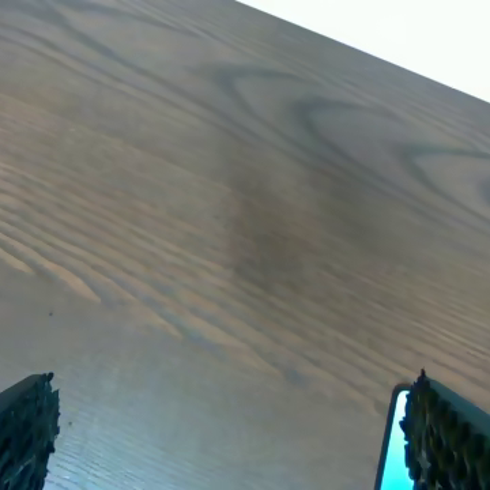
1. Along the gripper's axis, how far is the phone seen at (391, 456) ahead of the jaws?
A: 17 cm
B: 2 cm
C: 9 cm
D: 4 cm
A
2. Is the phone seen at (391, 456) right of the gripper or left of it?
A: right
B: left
A
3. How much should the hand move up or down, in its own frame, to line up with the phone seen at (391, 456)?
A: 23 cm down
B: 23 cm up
A
